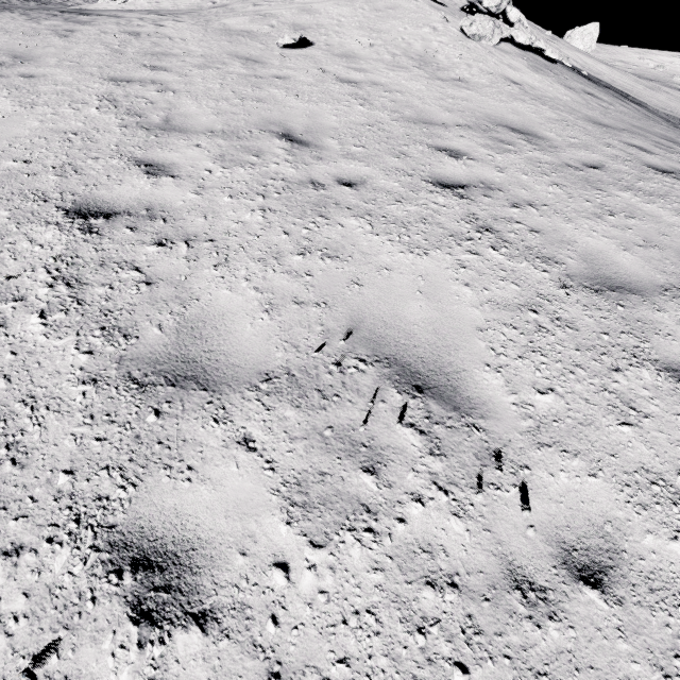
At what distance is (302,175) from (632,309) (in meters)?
3.85

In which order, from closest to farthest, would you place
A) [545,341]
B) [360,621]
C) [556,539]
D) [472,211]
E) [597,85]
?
[360,621] → [556,539] → [545,341] → [472,211] → [597,85]

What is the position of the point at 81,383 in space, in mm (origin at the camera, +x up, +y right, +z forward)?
(-285, -1715, 2254)

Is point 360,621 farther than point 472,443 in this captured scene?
No

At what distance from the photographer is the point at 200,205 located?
362 centimetres

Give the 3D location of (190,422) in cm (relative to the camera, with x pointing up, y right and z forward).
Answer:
(-53, -95, 217)

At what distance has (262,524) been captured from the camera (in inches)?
73.6

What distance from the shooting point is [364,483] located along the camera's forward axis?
205 cm

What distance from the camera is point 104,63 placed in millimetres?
6410

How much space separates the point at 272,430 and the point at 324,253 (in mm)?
1854

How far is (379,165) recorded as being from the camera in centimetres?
464

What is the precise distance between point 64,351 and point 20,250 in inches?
51.1

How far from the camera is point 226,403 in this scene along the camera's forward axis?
228 cm

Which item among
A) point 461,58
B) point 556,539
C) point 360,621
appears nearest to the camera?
point 360,621

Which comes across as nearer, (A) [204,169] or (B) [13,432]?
(B) [13,432]

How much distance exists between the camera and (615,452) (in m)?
2.34

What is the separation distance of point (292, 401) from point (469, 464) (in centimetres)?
123

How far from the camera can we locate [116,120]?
474cm

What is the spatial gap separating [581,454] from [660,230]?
3.80m

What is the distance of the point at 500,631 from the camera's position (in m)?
1.70

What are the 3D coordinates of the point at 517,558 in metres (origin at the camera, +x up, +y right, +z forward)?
(-1.22, 0.99, 1.90)

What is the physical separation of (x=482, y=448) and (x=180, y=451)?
193 cm
